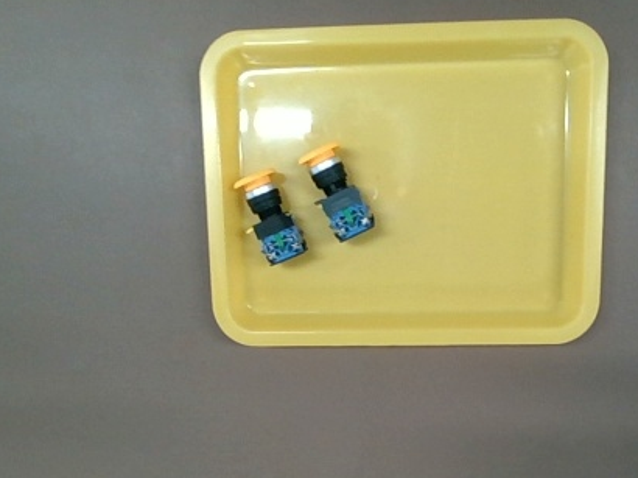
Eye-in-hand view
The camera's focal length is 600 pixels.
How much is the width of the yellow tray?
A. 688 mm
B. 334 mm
B.
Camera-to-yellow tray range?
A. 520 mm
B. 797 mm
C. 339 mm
A.
